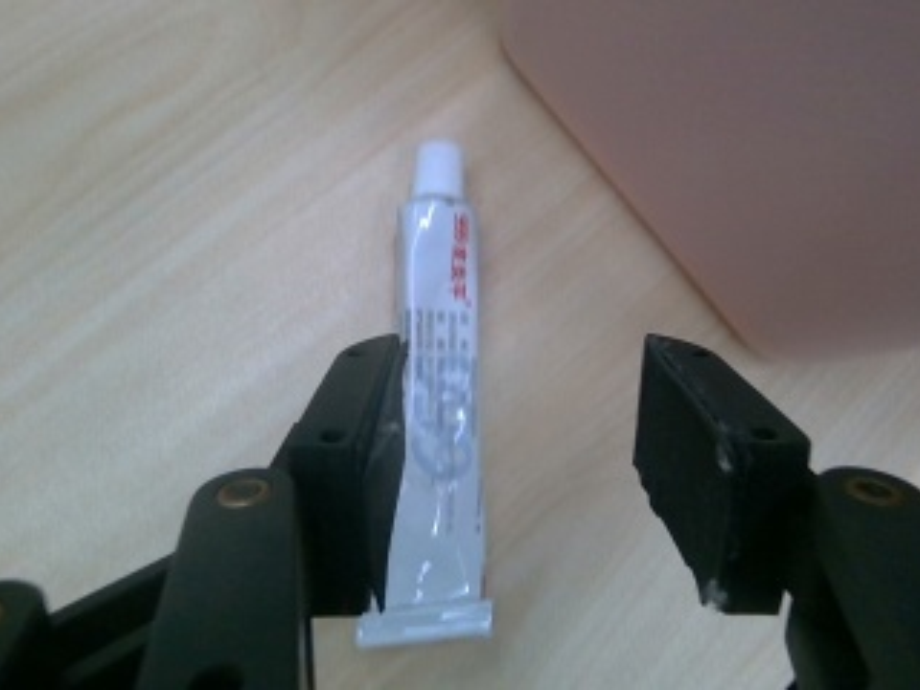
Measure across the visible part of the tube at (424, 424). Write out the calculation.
True size ≈ 13.0 cm
Edge pixels: (424, 145), (424, 639)
Apparent size = 639 - 145 = 494 px
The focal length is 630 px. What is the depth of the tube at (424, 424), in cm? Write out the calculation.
Depth = focal length · true size / apparent size = 630 · 13.0 / 494 = 16.6 cm
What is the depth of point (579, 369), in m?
0.181
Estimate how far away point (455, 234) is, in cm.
16.2
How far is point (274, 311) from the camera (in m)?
0.170
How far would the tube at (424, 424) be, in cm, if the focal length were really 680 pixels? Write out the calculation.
Depth = focal length · true size / apparent size = 680 · 13.0 / 494 = 17.9 cm
